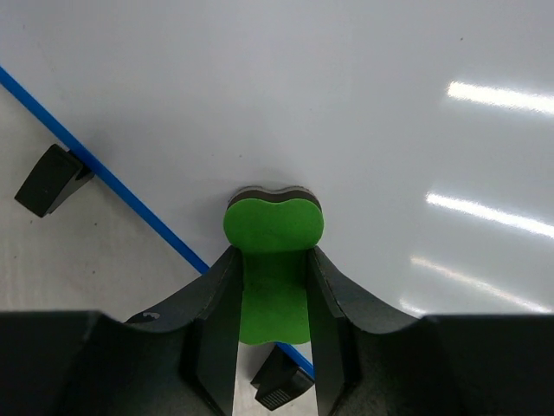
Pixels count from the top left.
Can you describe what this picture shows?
A black gripper holds a green, peanut-shaped object with a dark layer along its top edge against a glossy white board with a blue edge, with black pieces near that edge.

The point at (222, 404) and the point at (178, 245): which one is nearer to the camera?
The point at (222, 404).

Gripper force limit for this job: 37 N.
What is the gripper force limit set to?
37 N

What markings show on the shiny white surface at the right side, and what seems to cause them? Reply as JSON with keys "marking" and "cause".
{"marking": "bright white streaks", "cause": "reflections of lights"}

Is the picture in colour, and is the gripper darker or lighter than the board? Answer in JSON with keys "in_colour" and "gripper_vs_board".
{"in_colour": true, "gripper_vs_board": "darker"}

